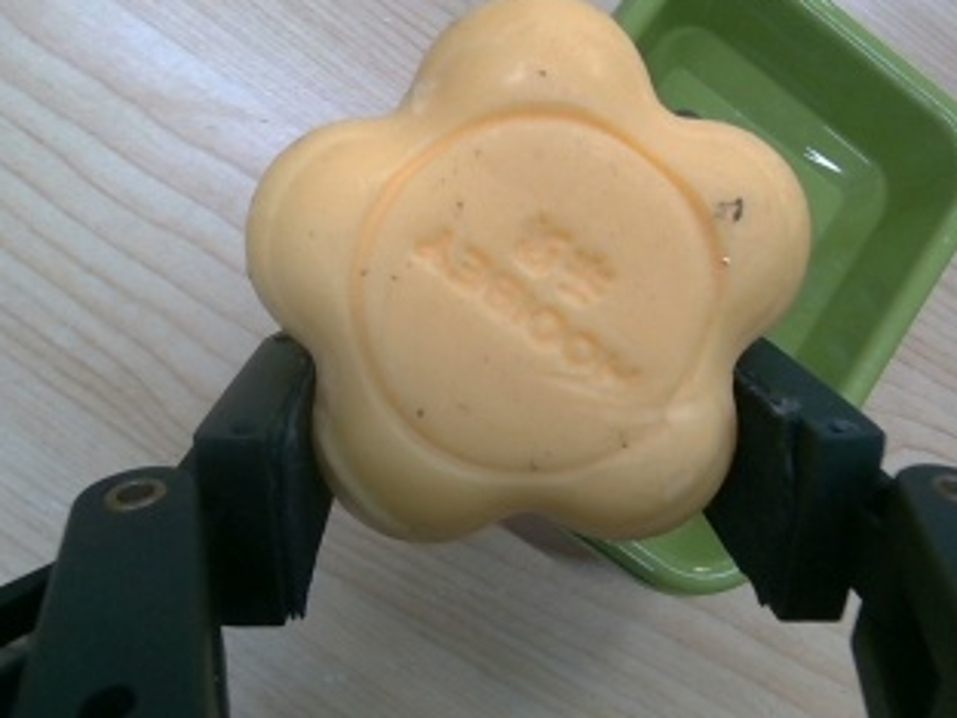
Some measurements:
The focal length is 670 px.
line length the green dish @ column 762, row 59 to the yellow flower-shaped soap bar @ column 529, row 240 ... 0.13m
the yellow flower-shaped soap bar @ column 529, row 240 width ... 0.06m
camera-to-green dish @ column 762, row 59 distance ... 0.17m
